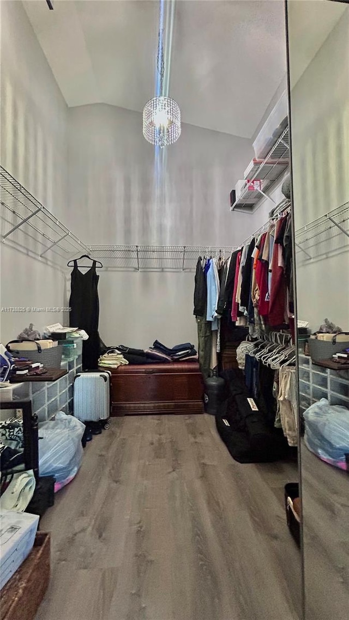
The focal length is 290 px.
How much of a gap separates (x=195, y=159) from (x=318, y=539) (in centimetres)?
400

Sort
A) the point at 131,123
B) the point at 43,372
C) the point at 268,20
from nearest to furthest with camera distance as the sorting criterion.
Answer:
1. the point at 43,372
2. the point at 268,20
3. the point at 131,123

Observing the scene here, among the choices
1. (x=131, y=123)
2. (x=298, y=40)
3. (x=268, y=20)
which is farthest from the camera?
(x=131, y=123)

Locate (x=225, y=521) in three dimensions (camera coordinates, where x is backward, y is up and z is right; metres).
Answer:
(-1.47, -1.07, 0.26)

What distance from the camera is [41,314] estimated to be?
2.80 meters

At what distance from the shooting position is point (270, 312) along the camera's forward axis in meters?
1.95

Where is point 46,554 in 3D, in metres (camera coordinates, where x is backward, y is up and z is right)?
(-1.12, -0.95, -0.49)

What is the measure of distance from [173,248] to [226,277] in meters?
1.15

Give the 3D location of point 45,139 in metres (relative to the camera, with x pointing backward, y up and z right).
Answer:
(-2.91, 1.71, -1.29)

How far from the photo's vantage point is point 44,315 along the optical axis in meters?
2.89

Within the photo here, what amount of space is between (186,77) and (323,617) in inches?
159

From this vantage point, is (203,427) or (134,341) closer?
(203,427)

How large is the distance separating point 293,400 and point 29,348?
1.88m

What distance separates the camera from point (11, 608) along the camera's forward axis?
0.88 meters

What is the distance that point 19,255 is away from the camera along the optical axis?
91.4 inches

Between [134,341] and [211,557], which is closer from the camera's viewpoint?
[211,557]

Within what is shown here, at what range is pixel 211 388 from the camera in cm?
308

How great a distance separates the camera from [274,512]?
1.53m

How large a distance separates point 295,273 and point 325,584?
3.63ft

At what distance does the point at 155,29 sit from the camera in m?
2.64

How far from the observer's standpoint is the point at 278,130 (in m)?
2.19

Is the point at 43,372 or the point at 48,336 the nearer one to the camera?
the point at 43,372

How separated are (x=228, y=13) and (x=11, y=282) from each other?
271cm
